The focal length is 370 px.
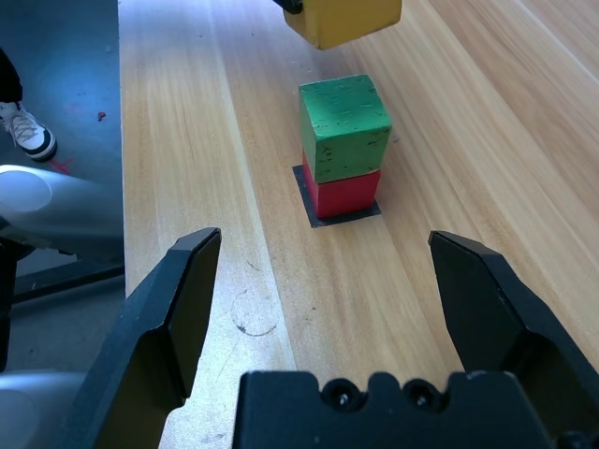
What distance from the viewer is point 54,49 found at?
1.529m

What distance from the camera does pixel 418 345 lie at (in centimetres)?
20.6

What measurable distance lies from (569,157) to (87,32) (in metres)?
1.870

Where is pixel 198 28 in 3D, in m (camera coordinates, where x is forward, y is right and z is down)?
(0.356, -0.091, -0.188)

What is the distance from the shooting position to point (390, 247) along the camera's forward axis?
9.34 inches

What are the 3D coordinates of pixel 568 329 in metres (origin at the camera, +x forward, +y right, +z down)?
(0.208, 0.157, 0.062)

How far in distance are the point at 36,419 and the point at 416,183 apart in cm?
37.8

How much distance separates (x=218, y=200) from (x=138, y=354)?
0.620 ft

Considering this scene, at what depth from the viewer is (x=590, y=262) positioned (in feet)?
0.748

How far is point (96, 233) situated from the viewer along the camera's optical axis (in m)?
0.473

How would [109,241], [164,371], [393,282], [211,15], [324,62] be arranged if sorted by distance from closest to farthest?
[164,371] → [393,282] → [324,62] → [211,15] → [109,241]

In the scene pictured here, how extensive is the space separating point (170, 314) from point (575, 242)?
259 mm

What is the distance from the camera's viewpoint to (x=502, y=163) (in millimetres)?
269

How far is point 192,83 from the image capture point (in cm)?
31.8

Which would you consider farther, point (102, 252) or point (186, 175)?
point (102, 252)

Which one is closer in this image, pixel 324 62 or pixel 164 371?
pixel 164 371

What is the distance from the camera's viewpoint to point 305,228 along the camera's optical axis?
24.6 cm

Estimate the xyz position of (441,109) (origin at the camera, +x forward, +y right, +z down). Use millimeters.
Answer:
(297, 120, -91)

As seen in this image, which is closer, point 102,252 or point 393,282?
point 393,282

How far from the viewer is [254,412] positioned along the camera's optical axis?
0.057m

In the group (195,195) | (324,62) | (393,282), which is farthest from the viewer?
(324,62)

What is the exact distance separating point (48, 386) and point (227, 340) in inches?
10.13

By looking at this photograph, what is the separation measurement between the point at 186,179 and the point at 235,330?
0.385 feet
